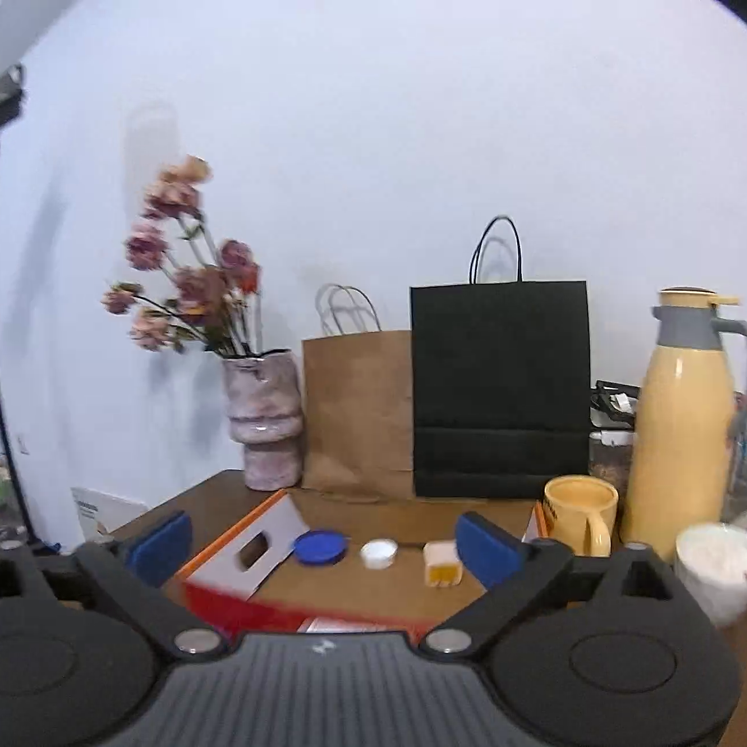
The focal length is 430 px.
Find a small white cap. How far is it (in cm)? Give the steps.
Location: (376, 553)
Edges: (360, 554), (396, 554)
Size in the image = 396 − 360 = 36 px
Physical size ≈ 4.2 cm
Distance from the camera = focal length × physical size ÷ size in the image = 430 × 4.2 ÷ 36 = 50.2 cm
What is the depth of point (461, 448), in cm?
57.7
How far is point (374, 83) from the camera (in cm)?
58.9
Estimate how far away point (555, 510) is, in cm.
42.0
